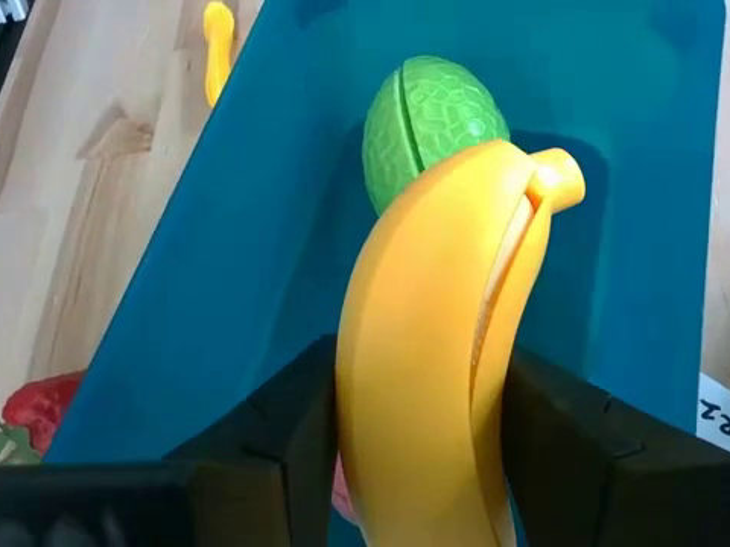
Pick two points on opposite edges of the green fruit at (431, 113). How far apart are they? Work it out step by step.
Real span ≈ 4.3 cm
Edge pixels: (362, 154), (482, 85)
Apparent span = sqrt((482 - 362)^2 + (154 - 85)^2) = 138 px
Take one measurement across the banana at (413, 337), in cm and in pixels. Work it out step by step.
Real span ≈ 2.9 cm
Edge pixels: (341, 323), (509, 356)
Apparent span = sqrt((509 - 341)^2 + (356 - 323)^2) = 171 px
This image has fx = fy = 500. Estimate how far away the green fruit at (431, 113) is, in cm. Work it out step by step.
Distance = focal length * real span / apparent span = 500 * 4.3 / 138 = 15.6 cm
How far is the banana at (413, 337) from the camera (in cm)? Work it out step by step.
Distance = focal length * real span / apparent span = 500 * 2.9 / 171 = 8.5 cm
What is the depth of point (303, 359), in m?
0.091
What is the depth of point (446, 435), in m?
0.079
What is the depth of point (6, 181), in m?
0.234
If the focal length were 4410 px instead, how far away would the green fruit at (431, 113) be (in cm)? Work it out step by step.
Distance = focal length * real span / apparent span = 4410 * 4.3 / 138 = 137.4 cm
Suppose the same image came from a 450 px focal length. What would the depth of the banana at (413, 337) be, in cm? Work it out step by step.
Distance = focal length * real span / apparent span = 450 * 2.9 / 171 = 7.6 cm
